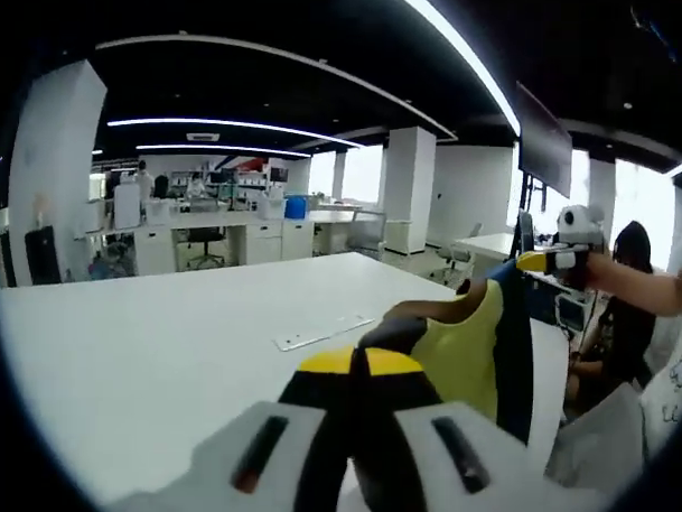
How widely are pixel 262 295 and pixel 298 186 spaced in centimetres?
587.6

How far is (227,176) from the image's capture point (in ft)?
17.106

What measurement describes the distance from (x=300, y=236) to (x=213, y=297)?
6.489ft

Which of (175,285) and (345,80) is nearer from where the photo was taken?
(175,285)

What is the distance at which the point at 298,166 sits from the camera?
6.035 metres

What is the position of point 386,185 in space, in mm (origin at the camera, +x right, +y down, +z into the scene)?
(968, -1502, 4839)

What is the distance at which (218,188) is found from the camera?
5064 mm

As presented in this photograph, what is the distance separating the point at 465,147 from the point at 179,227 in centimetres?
560.4

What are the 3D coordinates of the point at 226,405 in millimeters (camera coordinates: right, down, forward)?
(-201, 256, 316)

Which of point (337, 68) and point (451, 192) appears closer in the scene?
point (337, 68)

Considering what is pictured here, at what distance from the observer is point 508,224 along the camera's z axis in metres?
4.054

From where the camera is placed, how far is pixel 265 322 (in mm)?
597

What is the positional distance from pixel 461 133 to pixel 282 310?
17.468ft

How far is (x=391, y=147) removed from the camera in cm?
464.8

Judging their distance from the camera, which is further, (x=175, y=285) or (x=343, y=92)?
(x=343, y=92)

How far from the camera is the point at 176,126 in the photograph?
150.64 inches

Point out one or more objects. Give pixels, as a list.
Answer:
- garment (464, 350)
- white desk (155, 344)

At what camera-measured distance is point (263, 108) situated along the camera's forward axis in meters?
3.664
